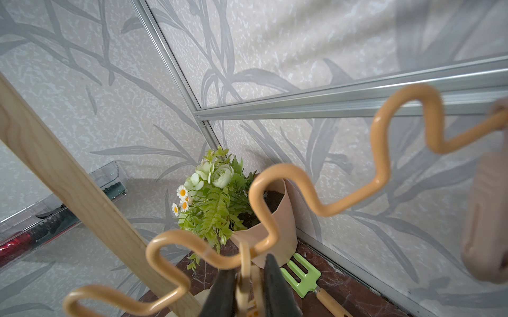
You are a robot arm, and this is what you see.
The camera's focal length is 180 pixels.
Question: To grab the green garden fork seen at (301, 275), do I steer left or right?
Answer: Right

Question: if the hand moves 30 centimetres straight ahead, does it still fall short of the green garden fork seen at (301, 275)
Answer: No

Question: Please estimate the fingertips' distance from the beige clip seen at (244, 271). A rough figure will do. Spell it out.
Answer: Two centimetres

